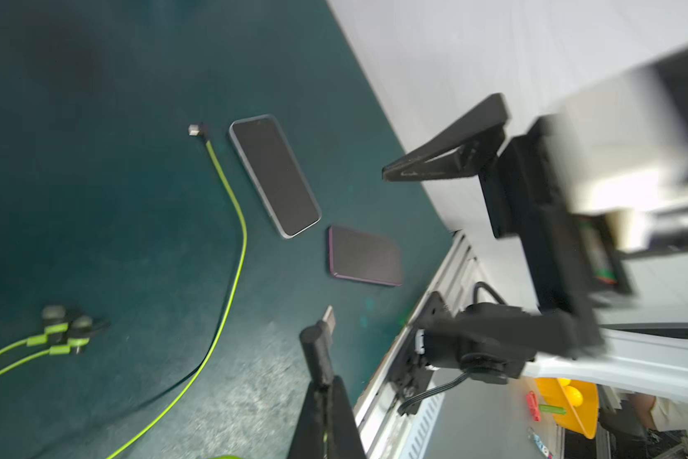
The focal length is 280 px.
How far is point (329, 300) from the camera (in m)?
0.366
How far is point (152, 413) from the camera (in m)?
0.226
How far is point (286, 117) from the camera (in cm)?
40.2
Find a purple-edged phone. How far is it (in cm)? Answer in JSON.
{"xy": [364, 255], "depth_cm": 42.5}
